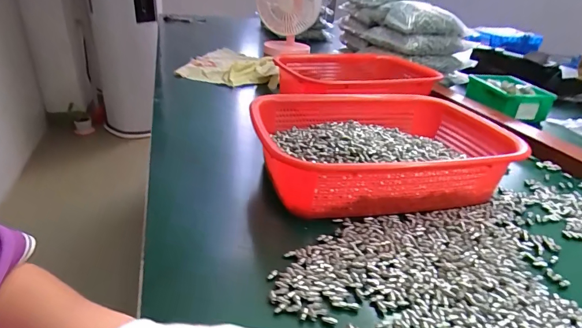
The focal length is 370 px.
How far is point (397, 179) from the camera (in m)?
0.411
